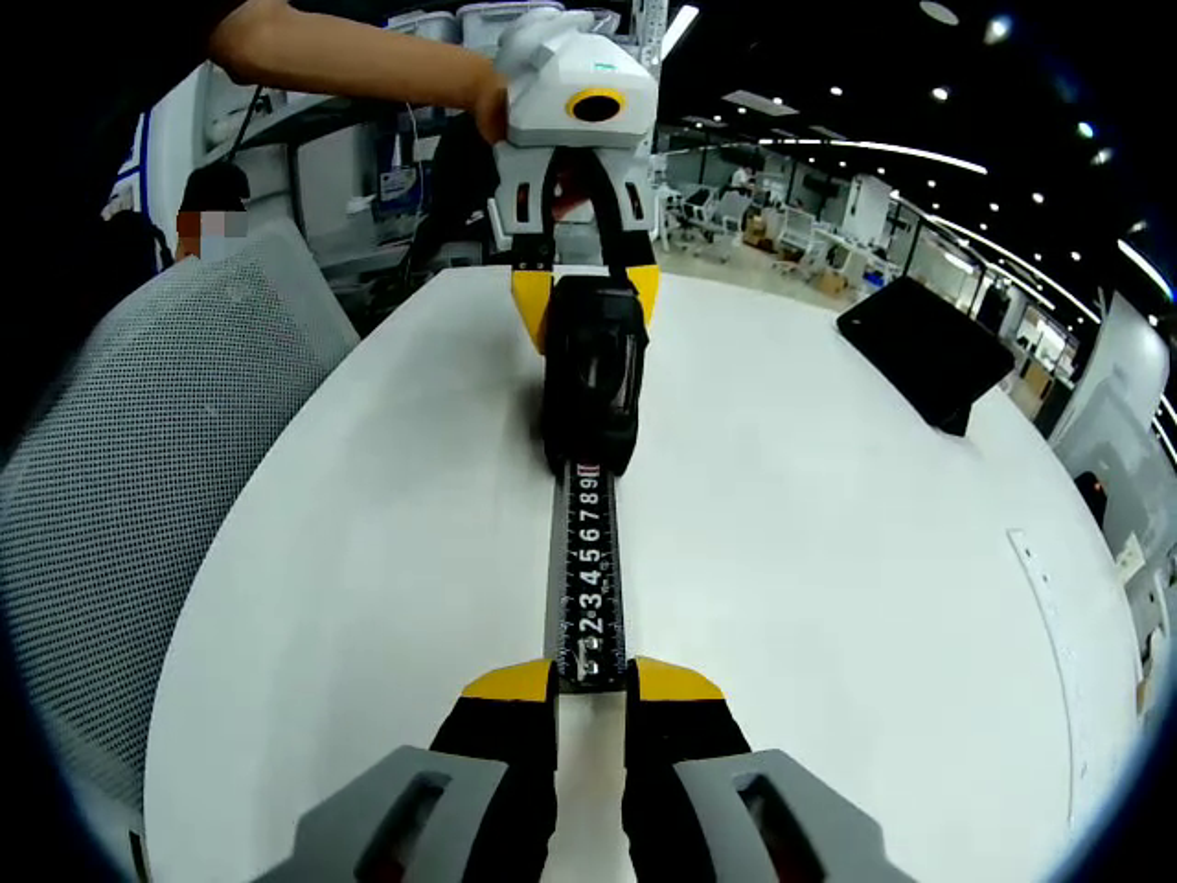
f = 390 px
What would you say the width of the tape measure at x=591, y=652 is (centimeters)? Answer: 2.5 cm
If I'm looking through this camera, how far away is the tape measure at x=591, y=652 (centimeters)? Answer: 12.2 cm
